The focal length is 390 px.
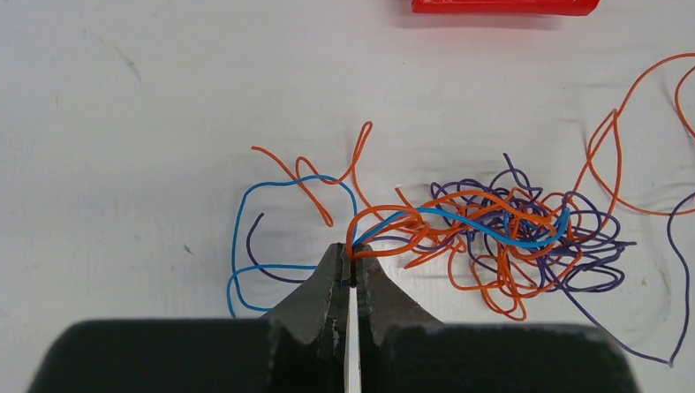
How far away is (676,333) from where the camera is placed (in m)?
0.251

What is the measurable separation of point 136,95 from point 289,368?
241 mm

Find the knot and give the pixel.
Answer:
(509, 242)

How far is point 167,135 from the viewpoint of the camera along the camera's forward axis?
9.16 inches

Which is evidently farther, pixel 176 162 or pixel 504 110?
pixel 504 110

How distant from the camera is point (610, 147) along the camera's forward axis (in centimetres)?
26.1

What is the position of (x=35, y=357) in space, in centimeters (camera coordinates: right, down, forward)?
(-17.2, 8.9, 21.2)

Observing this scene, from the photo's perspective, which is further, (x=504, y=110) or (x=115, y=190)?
(x=504, y=110)

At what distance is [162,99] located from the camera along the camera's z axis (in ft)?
0.771

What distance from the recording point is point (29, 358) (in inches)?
8.34

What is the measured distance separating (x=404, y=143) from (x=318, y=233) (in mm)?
79

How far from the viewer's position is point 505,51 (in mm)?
262

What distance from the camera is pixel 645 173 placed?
0.859ft

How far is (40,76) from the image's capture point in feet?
0.754

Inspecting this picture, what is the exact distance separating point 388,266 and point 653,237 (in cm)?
19.0

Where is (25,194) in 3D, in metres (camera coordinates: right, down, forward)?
(-0.184, -0.001, 0.221)

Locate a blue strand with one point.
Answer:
[384, 222]

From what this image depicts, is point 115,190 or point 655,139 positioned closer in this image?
point 115,190

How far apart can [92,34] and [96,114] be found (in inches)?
1.97
